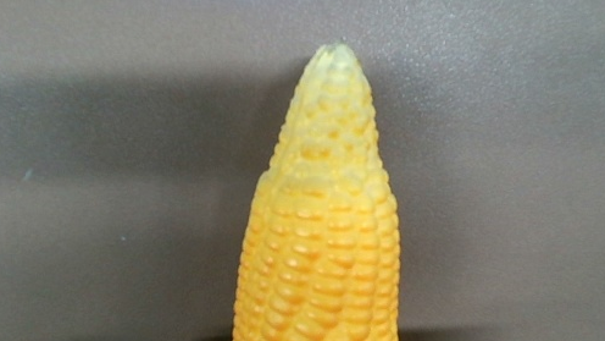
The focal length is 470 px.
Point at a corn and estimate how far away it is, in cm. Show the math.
Position in the image: (316, 335)
Edges: (241, 263), (398, 274)
Apparent size = √((398 - 241)² + (274 - 263)²) = 157 px
Actual size ≈ 4.0 cm
Depth = focal length × actual size / apparent size = 470 × 4.0 / 157 = 12.0 cm
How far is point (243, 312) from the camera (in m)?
0.12
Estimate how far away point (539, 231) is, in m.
0.15
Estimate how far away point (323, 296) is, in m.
0.11
